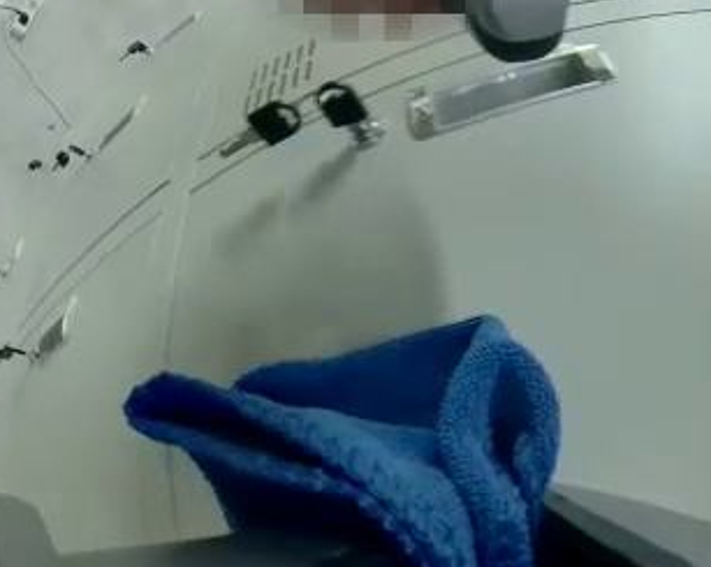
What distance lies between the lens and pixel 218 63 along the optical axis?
36.7 cm

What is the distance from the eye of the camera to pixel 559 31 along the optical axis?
68 millimetres

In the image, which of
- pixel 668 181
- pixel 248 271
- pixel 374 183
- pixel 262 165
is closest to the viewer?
pixel 668 181

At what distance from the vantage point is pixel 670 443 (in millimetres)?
69

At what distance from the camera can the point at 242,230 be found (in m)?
0.21

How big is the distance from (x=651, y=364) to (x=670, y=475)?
0.121ft

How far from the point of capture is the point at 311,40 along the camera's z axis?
11.06 inches

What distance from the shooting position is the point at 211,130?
293mm

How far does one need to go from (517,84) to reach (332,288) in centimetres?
13.5

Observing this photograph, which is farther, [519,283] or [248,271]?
[248,271]

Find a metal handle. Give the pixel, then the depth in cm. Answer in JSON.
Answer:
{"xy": [510, 93], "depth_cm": 15.2}

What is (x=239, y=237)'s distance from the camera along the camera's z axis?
0.21m

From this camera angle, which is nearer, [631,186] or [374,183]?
[631,186]

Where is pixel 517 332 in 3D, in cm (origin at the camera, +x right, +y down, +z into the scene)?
(5.4, 1.7, 11.0)

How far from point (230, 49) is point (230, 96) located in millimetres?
117

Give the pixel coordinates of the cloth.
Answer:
[390, 459]

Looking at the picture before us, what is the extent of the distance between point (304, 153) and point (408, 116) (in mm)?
65

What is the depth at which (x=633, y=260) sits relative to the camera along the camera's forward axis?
9.5 centimetres

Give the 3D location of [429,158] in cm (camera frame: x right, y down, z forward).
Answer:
(3.2, -6.0, 16.1)
